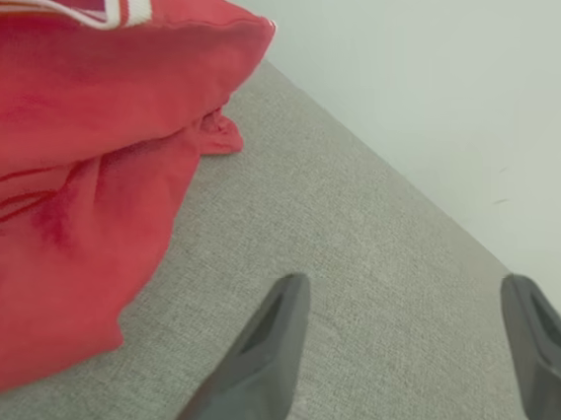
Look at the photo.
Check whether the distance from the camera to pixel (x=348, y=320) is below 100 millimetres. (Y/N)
N.
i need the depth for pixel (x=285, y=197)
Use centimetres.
28.7 centimetres from the camera.
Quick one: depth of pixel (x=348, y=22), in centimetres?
Roughly 56.9 centimetres from the viewpoint.
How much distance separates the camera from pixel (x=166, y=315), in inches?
I'd estimate 7.6 inches.
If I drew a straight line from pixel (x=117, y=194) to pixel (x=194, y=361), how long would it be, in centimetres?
~7.0 centimetres
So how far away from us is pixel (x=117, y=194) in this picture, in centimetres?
I'd estimate 19.9 centimetres.
